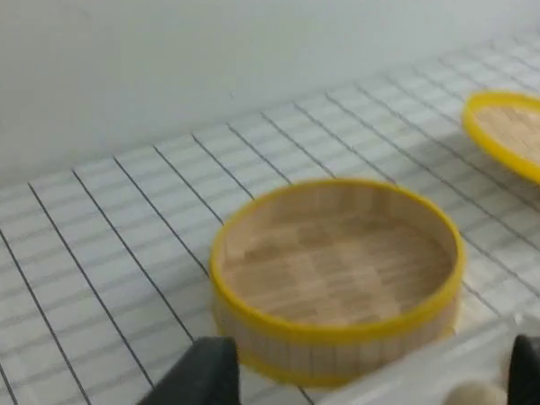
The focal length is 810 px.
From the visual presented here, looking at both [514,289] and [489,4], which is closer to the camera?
[514,289]

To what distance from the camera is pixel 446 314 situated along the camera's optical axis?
2.208ft

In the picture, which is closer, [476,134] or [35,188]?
[476,134]

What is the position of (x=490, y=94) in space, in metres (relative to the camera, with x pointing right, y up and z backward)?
(0.261, 0.128, -0.941)

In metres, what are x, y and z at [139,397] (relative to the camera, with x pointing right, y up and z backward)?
(-0.015, -0.023, -0.097)

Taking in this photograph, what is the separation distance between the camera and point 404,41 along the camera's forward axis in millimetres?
1110

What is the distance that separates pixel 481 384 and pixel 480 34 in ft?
2.288

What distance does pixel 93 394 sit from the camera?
26.89 inches

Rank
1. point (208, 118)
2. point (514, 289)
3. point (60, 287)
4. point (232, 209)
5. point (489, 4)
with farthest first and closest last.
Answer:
point (489, 4) > point (208, 118) > point (232, 209) > point (60, 287) > point (514, 289)

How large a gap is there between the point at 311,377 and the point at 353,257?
5.61 inches

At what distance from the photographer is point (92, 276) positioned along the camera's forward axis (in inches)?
31.69

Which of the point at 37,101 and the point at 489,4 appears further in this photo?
the point at 489,4

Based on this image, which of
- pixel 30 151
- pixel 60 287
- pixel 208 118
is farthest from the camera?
pixel 208 118

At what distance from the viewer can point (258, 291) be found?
73.0 centimetres

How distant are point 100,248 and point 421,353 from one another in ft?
1.150

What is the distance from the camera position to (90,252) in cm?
83.7

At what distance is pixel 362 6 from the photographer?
104.6cm

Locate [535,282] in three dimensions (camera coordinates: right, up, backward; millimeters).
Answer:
(250, -76, -754)

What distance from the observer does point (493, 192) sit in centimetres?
87.5

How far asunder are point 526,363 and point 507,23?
1156mm

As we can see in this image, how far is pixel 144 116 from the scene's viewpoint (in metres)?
0.984

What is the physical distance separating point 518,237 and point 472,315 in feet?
0.425

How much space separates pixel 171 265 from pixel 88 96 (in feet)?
0.802
